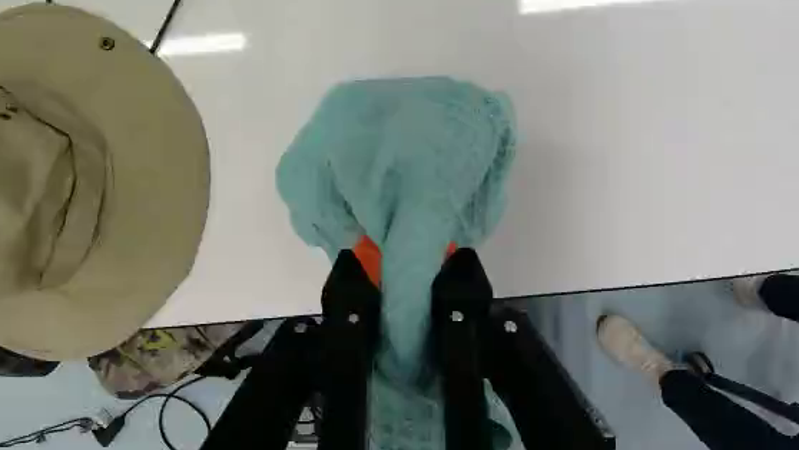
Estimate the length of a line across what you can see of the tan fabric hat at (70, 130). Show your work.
Actual size ~ 31.5 cm
Opposite edges: (70, 7), (70, 358)
Size in pixels = 358 - 7 = 351 px
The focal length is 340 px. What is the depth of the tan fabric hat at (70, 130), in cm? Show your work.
Distance = focal length * actual size / size in pixels = 340 * 31.5 / 351 = 30.5 cm
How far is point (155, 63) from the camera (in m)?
0.306
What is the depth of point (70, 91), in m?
0.302
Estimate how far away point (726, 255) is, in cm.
28.0
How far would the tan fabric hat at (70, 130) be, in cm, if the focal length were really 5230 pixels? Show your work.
Distance = focal length * actual size / size in pixels = 5230 * 31.5 / 351 = 469.4 cm
